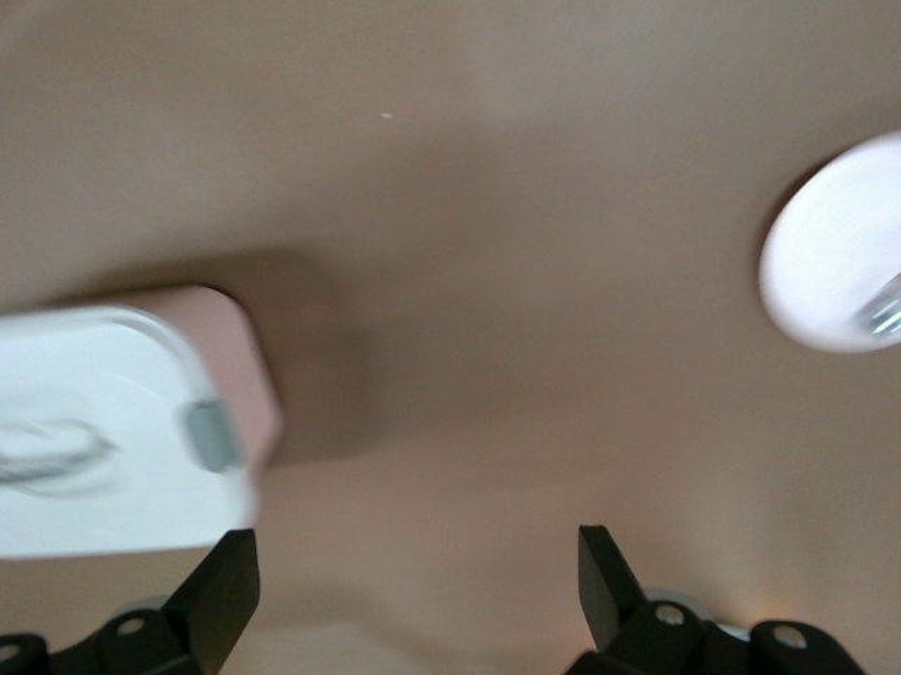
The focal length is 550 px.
Align with the box located at (100, 438): left or right? left
Along the gripper's pointing direction, how far is the fingertip plane from the box located at (100, 438) in inches? Number only. 11.6
